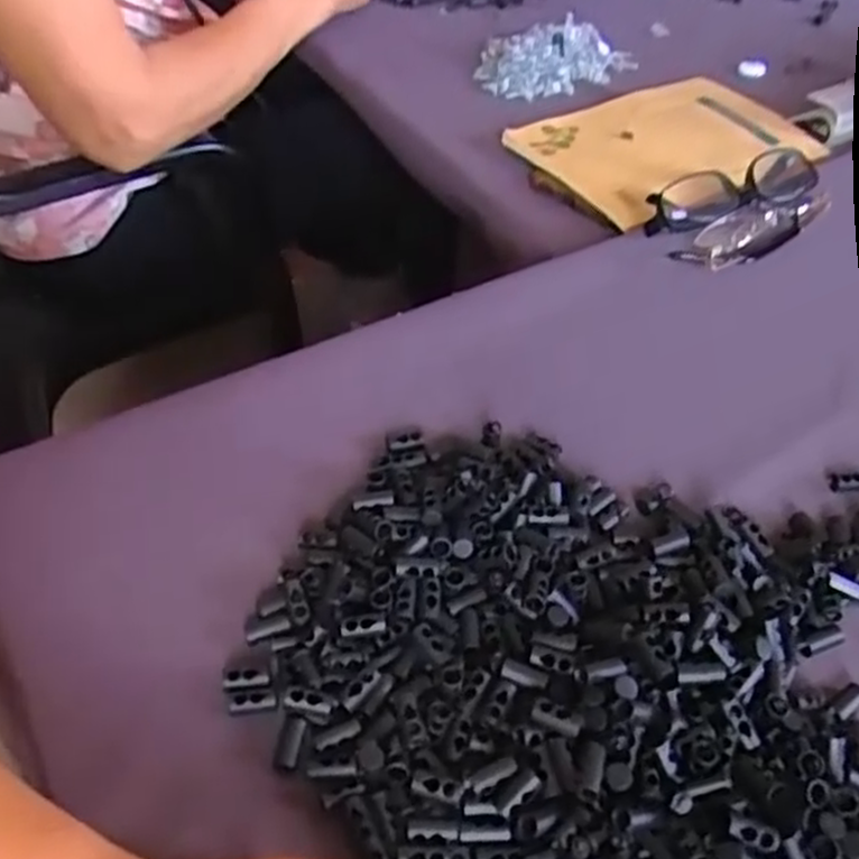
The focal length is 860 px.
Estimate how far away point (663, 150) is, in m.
0.64
